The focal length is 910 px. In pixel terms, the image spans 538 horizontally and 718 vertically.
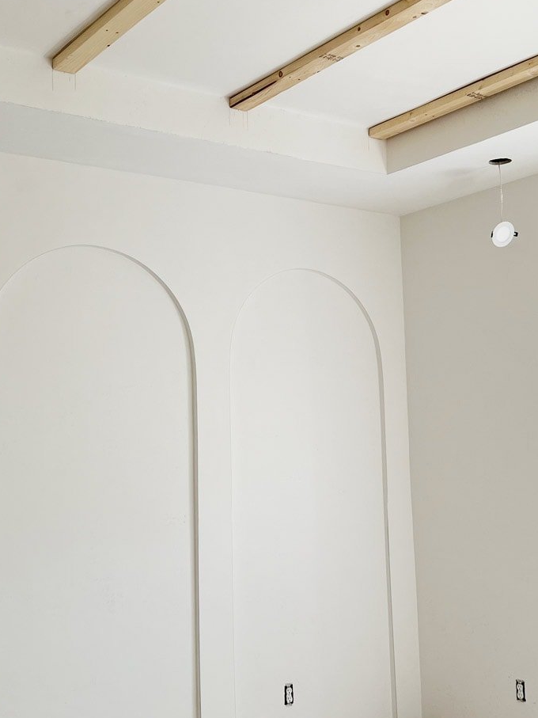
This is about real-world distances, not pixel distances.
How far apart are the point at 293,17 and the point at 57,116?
3.40 ft

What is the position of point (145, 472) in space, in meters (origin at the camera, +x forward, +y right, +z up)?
(4.35, -0.58, -0.54)

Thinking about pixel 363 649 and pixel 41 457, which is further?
pixel 363 649

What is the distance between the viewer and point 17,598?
395 cm

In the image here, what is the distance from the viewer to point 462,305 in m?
4.98

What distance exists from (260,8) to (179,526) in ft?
7.90

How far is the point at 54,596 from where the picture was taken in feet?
13.3

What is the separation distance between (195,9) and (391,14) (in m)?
0.70

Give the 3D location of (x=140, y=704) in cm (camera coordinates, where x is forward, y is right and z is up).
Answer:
(422, -59, -159)

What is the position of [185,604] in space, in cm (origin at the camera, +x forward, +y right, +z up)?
(439, -40, -118)

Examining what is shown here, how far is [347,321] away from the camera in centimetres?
516

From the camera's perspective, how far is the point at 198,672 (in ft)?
14.4

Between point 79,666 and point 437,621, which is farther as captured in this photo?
point 437,621

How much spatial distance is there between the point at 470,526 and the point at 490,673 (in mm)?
757

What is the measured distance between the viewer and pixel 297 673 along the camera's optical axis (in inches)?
185

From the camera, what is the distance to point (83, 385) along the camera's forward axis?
4226 mm

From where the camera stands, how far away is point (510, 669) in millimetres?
4624

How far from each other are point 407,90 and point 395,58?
0.35m

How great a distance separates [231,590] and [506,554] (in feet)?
4.71

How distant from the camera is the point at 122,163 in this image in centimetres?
427

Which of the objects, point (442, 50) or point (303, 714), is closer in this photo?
point (442, 50)
